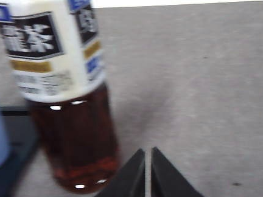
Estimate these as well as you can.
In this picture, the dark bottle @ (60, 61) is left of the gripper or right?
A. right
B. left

B.

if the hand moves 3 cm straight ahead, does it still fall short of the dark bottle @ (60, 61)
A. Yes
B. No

A.

